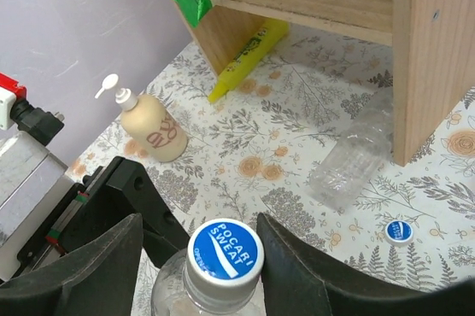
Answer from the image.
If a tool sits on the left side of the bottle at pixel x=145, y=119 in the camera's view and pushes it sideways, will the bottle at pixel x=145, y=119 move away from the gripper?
no

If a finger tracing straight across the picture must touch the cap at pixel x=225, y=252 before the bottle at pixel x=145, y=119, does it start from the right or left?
right

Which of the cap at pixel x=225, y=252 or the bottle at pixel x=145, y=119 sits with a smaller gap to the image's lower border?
the cap

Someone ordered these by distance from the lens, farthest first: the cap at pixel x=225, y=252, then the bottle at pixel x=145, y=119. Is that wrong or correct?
wrong

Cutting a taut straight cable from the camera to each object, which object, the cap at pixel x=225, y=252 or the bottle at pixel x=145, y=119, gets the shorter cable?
the cap

